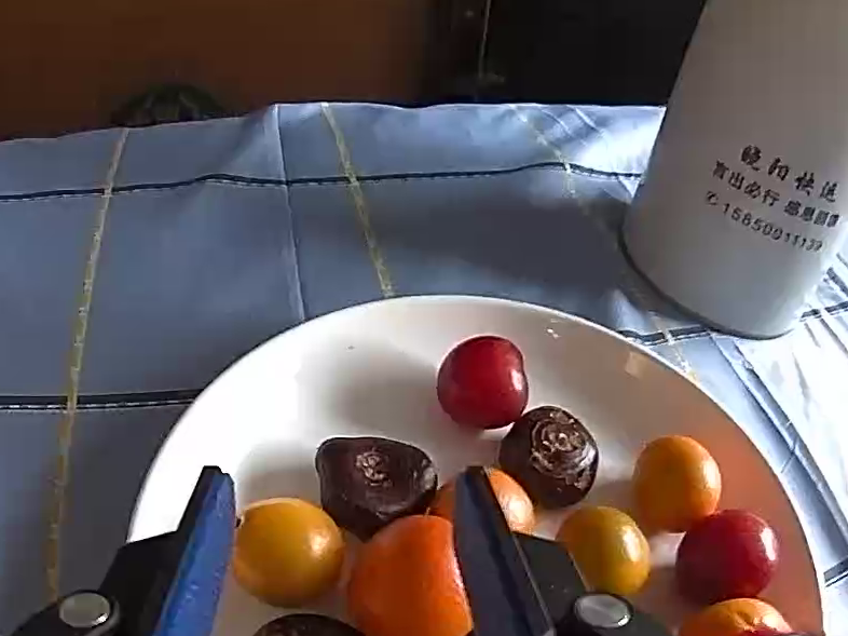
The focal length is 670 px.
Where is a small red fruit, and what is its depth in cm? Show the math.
Pixel: (479, 383)
Opposite edges: (482, 336), (482, 429)
Apparent span = 429 - 336 = 93 px
True span ≈ 3.8 cm
Distance = focal length · true span / apparent span = 670 · 3.8 / 93 = 27.4 cm
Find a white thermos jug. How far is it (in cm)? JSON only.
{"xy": [779, 120], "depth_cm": 27.5}
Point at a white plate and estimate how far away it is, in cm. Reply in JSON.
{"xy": [353, 368], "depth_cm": 28.1}
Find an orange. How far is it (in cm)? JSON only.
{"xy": [407, 603], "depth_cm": 18.3}
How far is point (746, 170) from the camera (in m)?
0.298
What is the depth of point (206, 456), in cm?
23.1
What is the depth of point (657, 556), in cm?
23.5
